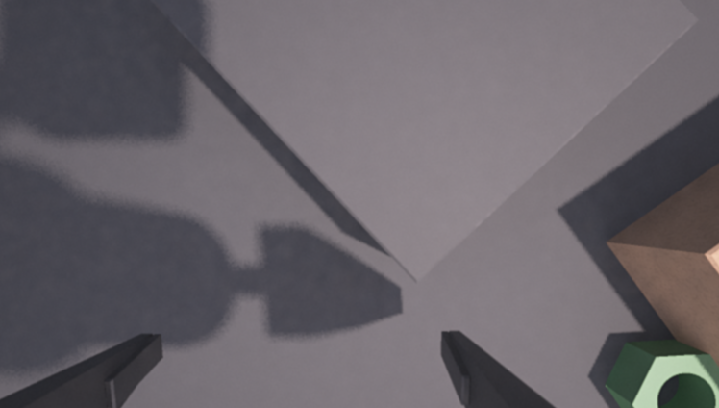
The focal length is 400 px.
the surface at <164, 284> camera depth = 16.2cm.
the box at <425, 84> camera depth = 11.3cm.
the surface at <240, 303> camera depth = 16.1cm.
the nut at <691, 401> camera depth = 14.8cm.
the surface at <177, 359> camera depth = 16.1cm.
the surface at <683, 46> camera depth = 15.9cm.
